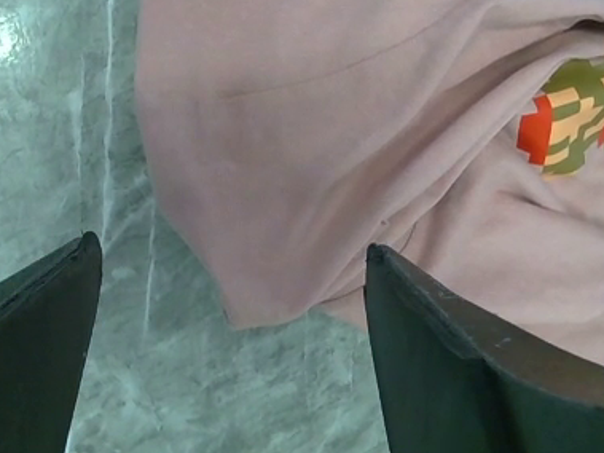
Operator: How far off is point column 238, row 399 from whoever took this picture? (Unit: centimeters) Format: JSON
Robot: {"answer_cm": 29}
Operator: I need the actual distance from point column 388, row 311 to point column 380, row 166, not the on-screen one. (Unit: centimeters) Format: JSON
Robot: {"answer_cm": 14}
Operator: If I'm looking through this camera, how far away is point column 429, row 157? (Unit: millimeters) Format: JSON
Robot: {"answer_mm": 258}
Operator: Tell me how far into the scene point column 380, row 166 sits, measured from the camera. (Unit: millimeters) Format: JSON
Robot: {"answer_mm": 264}
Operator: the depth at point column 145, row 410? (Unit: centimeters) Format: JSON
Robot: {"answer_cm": 28}
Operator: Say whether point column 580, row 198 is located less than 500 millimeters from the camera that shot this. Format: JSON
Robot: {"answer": true}
